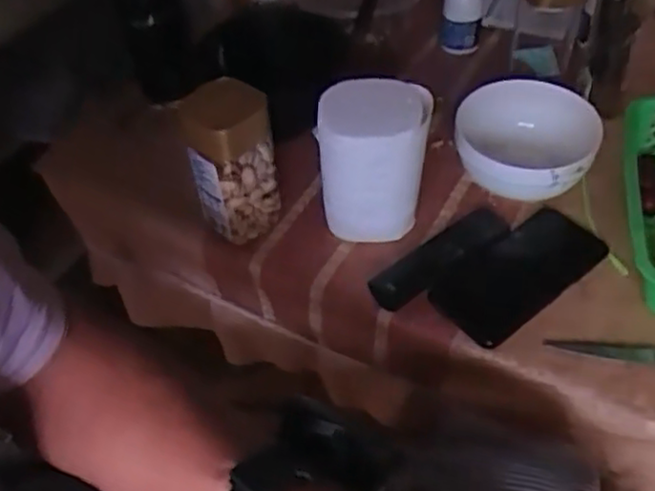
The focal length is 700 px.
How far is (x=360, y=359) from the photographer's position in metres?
0.670

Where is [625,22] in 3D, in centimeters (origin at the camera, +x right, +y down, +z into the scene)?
(30.6, -22.9, 71.4)

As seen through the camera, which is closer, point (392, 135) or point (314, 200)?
point (392, 135)

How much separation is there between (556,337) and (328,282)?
19.9cm

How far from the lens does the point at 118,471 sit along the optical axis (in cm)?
36.5

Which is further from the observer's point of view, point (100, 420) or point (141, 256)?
point (141, 256)

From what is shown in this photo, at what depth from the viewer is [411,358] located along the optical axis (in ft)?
2.061

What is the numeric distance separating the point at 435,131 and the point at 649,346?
319mm

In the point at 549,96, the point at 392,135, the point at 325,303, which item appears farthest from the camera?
the point at 549,96

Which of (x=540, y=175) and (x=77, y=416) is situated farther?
(x=540, y=175)

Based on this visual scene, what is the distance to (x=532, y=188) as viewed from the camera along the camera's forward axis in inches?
25.22

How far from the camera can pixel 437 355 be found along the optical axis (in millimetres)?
602

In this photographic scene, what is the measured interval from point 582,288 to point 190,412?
38.5 cm

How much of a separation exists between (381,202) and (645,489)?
32.3 centimetres

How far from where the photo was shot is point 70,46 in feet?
2.748

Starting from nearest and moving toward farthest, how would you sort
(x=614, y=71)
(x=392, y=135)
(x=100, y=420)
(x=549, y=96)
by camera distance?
1. (x=100, y=420)
2. (x=392, y=135)
3. (x=549, y=96)
4. (x=614, y=71)

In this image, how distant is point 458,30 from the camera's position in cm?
83.0

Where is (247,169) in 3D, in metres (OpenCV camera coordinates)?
(-0.070, -0.066, 0.609)

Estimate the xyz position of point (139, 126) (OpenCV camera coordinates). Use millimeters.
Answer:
(-218, -138, 808)

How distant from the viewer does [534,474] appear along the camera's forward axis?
455mm

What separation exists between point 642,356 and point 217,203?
382mm

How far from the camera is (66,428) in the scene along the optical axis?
1.237 feet

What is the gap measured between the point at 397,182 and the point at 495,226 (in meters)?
0.105
